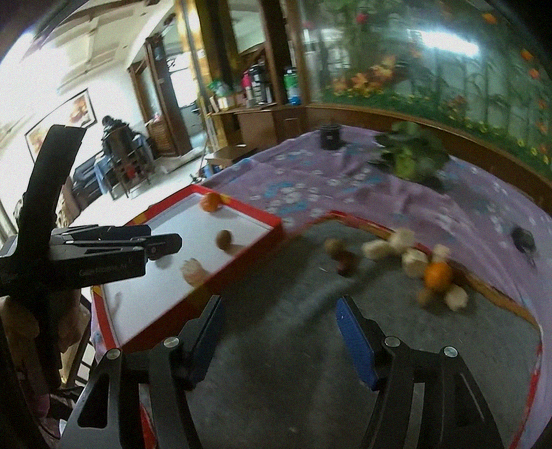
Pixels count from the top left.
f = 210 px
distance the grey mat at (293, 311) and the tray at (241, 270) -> Best guess: 3.0 in.
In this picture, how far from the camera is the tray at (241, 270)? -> Maybe 9.4 in.
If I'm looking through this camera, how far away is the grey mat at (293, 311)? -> Roughly 8.0 in.
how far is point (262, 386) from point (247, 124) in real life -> Straight line: 70.8 in.
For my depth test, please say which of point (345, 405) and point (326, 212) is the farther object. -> Point (326, 212) is farther.
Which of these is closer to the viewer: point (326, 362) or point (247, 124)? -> It looks like point (326, 362) is nearer.
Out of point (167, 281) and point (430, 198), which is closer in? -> Point (167, 281), I think.
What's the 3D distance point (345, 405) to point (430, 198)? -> About 13.4 in.
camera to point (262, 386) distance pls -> 6.0 in.
